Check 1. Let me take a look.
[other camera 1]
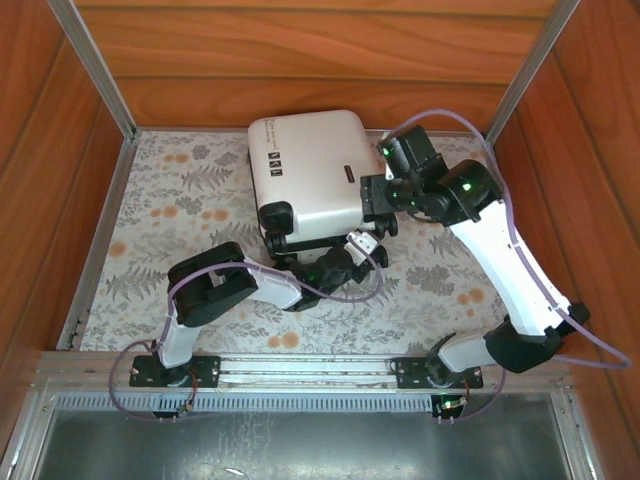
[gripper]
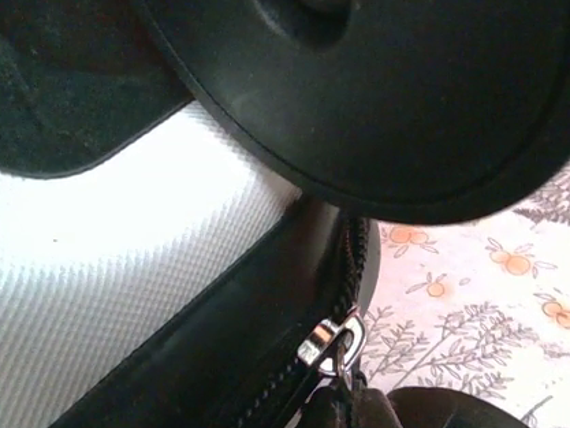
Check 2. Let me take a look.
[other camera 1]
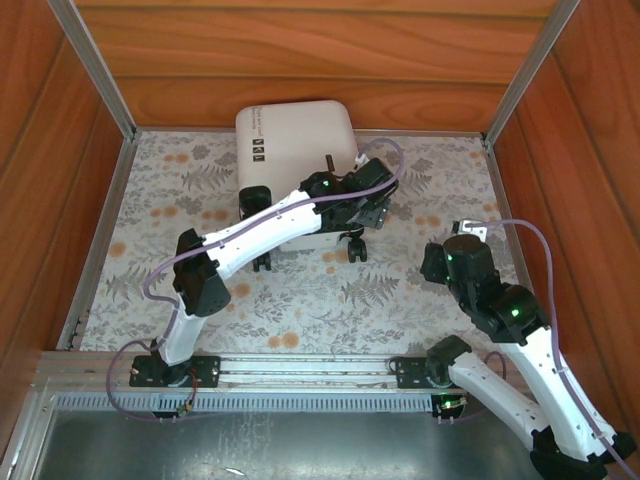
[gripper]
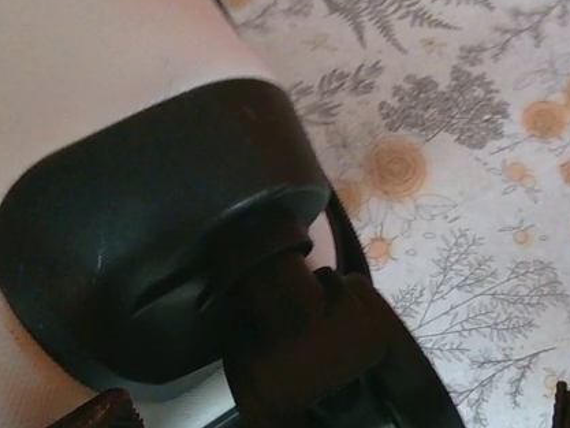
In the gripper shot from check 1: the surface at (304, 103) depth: 6.3 cm
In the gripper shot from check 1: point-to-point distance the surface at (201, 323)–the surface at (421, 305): 18.2 cm
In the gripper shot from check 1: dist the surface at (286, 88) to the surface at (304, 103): 0.3 cm
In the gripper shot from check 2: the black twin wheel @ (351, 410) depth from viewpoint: 11.9 cm
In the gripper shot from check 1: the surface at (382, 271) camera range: 25.9 cm
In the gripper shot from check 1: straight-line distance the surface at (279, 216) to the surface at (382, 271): 18.3 cm
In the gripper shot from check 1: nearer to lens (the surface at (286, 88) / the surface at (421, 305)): the surface at (286, 88)
